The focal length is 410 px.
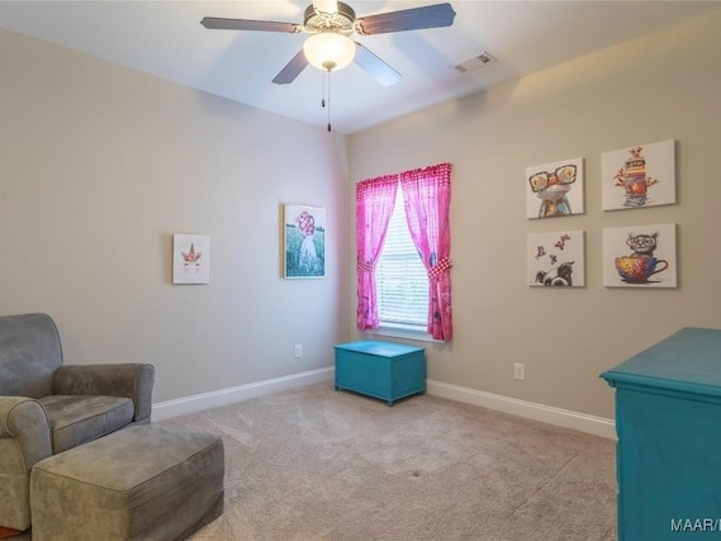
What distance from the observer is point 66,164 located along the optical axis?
282 centimetres

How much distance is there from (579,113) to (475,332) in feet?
6.13

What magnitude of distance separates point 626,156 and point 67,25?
3.73m

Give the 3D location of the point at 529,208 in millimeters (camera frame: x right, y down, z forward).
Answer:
(1320, -487, 3295)

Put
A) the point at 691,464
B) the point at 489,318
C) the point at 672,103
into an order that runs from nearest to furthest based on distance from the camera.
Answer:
1. the point at 691,464
2. the point at 672,103
3. the point at 489,318

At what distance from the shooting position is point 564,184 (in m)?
3.11

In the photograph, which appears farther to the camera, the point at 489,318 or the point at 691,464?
the point at 489,318

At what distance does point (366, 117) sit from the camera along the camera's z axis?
13.6 ft

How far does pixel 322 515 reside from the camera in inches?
77.5

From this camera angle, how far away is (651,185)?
2.74 meters

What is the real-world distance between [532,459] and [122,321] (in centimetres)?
299

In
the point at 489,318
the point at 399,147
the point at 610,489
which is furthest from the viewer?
the point at 399,147

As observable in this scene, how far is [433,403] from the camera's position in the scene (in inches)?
144

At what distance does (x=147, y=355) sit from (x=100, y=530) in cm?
181

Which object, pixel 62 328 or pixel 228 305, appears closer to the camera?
pixel 62 328

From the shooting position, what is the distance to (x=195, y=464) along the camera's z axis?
71.0 inches

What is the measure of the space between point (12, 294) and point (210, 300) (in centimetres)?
135

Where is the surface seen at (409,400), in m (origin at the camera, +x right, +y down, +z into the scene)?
(0.44, 1.16, 3.71)

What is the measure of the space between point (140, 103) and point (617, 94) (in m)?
3.48

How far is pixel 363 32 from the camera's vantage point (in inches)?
81.9

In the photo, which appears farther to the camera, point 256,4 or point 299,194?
point 299,194

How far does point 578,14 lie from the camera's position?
8.38 ft

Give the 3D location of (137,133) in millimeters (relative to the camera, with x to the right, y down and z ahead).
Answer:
(-1726, -1057, 3144)
